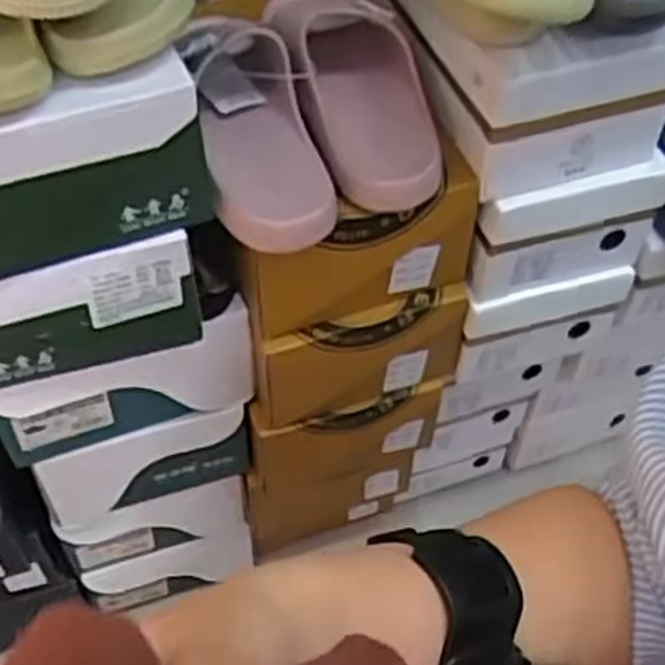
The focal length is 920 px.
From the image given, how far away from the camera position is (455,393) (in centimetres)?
102.0

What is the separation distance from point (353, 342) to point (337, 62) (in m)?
0.241

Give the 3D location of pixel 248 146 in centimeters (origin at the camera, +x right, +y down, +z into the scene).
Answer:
(-6.6, -14.4, 74.2)

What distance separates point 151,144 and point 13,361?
0.725 feet

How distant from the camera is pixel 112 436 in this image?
85.0cm

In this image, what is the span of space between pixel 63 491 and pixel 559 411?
0.634 m

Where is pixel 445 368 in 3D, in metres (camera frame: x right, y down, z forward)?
(0.114, 0.037, 0.922)

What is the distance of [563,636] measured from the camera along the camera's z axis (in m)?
0.363

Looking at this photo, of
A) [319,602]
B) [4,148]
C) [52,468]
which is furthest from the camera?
[52,468]

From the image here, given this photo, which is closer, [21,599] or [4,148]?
[4,148]

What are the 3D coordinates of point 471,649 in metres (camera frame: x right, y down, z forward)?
(0.049, 0.111, 0.311)

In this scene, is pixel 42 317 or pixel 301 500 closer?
pixel 42 317

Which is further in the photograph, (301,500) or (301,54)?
(301,500)

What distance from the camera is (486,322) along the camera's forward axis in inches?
34.35

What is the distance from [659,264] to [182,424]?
19.24 inches

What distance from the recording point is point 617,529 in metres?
0.363

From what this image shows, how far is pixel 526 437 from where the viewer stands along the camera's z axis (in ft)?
4.031

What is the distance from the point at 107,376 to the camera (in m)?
0.775

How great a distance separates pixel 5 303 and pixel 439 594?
46.2 centimetres

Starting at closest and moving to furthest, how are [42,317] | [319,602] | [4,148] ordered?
[319,602] → [4,148] → [42,317]

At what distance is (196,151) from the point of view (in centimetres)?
64.8

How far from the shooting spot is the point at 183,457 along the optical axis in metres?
0.912

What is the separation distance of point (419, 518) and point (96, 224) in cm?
72.9
